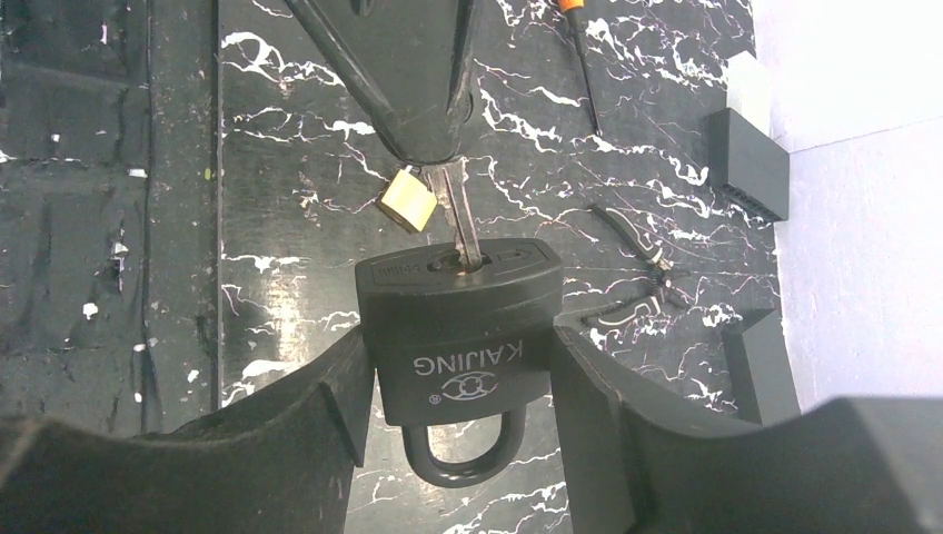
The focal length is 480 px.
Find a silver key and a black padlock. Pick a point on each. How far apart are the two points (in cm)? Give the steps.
Silver key: at (443, 175), depth ≈ 11.7 cm
Black padlock: at (456, 325), depth ≈ 12.4 cm
Gap across the image ≈ 3.7 cm
Depth gap = 12.4 - 11.7 = 0.7 cm
Distance = √(gap across the image² + depth gap²) = √(3.7² + 0.7²) = 3.8 cm
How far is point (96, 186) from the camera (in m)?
0.254
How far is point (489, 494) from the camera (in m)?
0.370
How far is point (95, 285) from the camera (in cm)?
25.0
